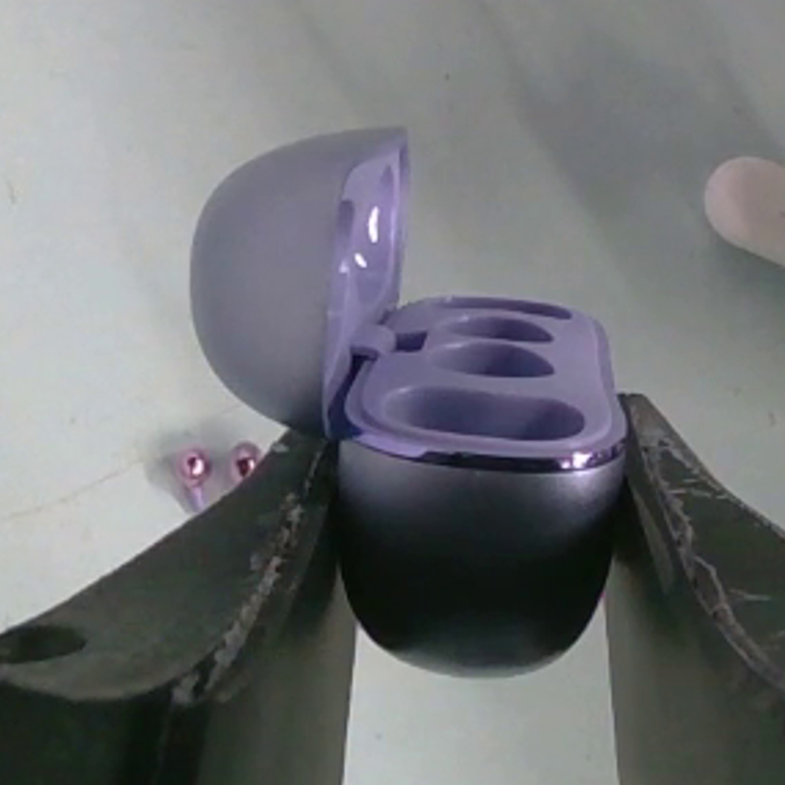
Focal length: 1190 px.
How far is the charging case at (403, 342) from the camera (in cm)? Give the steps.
Real span ≈ 5.5 cm
Edge pixels: (289, 145), (574, 635)
Apparent span = √((574 - 289)² + (635 - 145)²) = 567 px
Depth = focal length · real span / apparent span = 1190 · 5.5 / 567 = 11.5 cm
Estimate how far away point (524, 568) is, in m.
0.109
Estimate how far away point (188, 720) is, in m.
0.063
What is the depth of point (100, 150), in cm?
43.9
